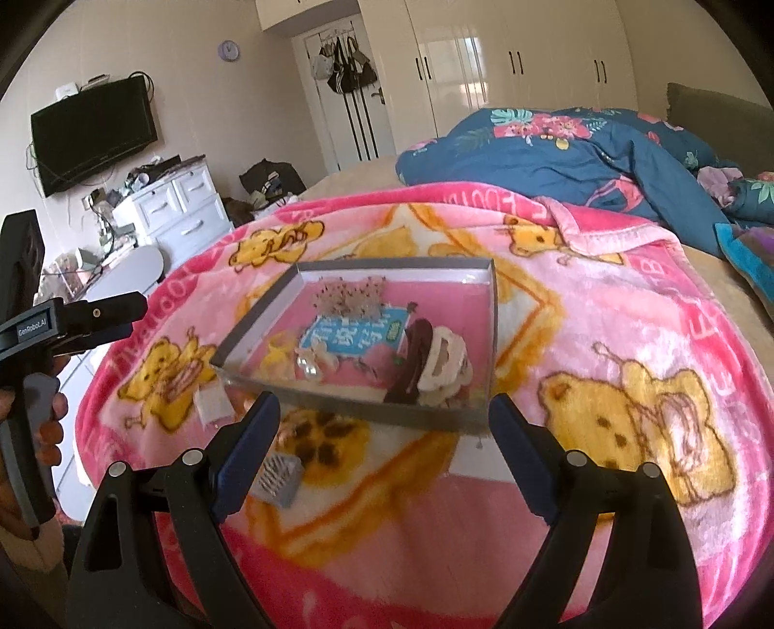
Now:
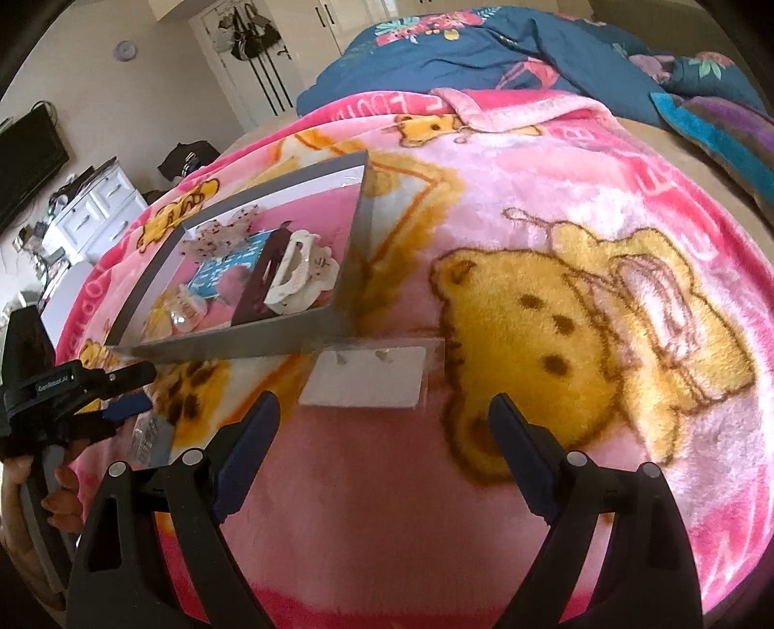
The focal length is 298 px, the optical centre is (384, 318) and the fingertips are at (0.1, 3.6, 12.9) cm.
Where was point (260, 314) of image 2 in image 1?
[410, 395]
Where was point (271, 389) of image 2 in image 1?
[415, 458]
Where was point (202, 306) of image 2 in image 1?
[334, 363]
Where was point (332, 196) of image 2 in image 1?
[454, 289]
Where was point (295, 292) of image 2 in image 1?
[447, 385]
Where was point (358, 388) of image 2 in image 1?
[493, 470]
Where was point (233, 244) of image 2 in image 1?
[368, 313]
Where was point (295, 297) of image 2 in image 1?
[444, 388]
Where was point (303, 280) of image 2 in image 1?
[454, 378]
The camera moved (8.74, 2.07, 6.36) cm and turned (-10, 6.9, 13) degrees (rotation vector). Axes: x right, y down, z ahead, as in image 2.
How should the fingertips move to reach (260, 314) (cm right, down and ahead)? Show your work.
In image 1: (410, 395)
Lens distortion: too large to triangulate
Estimated depth ≈ 19.4 cm
Right of the camera ≈ -8.6 cm
Down from the camera ≈ -0.3 cm
Offset = (right, down, depth) − fingertips = (-8.6, -0.3, 19.4) − (0.1, 3.6, 12.9) = (-8.7, -3.9, 6.5) cm
If I closed now, would that point be between the fingertips? no
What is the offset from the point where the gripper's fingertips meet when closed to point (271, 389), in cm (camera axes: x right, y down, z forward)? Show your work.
In image 1: (415, 458)
Lens distortion: too large to triangulate
Estimated depth ≈ 17.3 cm
Right of the camera ≈ -7.1 cm
Down from the camera ≈ 4.4 cm
Offset = (right, down, depth) − fingertips = (-7.1, 4.4, 17.3) − (0.1, 3.6, 12.9) = (-7.2, 0.8, 4.4) cm
If I closed now, would that point be between the fingertips? no
